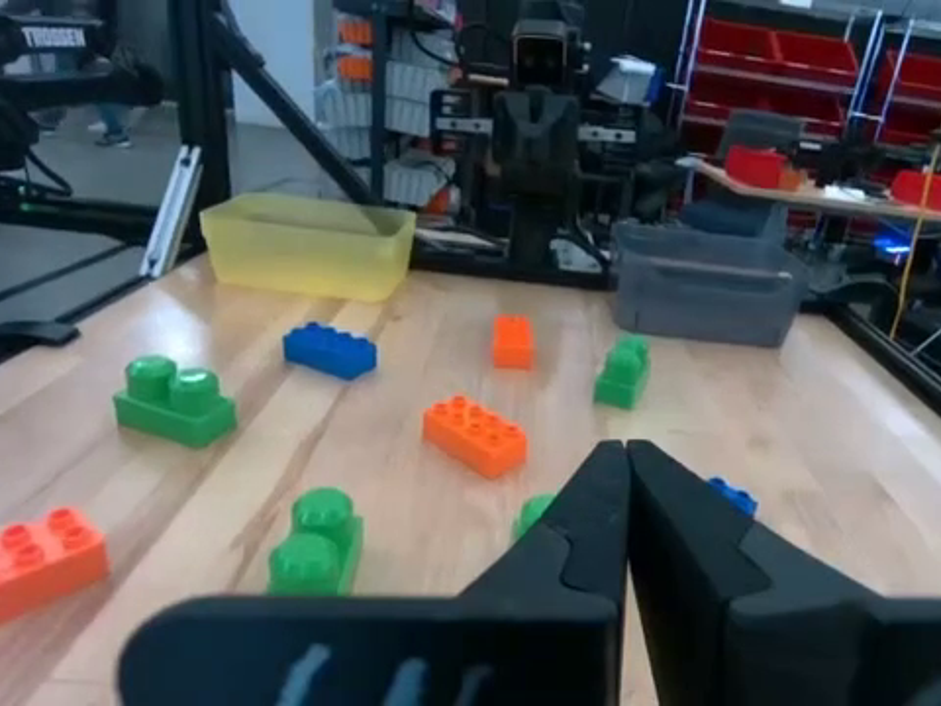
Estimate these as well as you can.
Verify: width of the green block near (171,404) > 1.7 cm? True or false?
true
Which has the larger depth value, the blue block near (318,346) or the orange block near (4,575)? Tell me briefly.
Probably the blue block.
